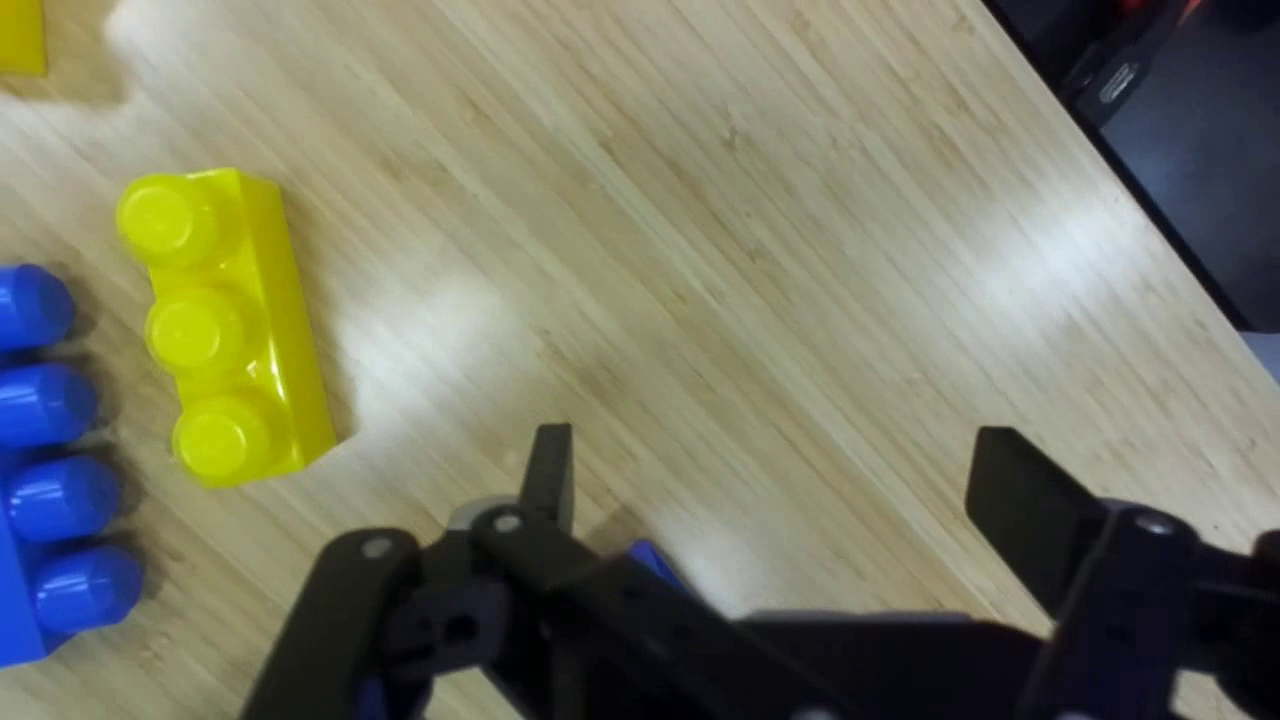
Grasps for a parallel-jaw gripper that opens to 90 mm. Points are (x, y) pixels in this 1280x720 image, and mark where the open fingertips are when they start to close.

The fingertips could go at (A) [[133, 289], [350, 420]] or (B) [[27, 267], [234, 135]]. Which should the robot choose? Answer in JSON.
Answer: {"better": "A", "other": "slips"}

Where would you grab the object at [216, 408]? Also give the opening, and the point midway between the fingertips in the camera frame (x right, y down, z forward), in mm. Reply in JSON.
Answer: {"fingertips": [[137, 403], [330, 257]], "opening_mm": 76, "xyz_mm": [-128, -11, 233]}

